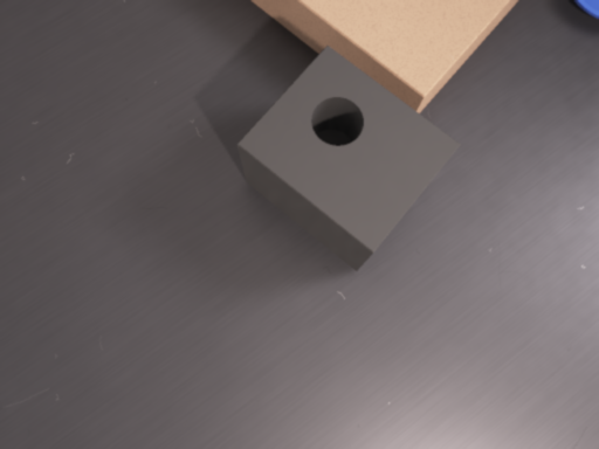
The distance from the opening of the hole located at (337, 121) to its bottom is 3.9 cm.
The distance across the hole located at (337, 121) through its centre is 2.5 cm.
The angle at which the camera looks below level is 77 degrees.
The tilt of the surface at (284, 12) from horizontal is 90 degrees.
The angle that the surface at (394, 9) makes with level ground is 0 degrees.
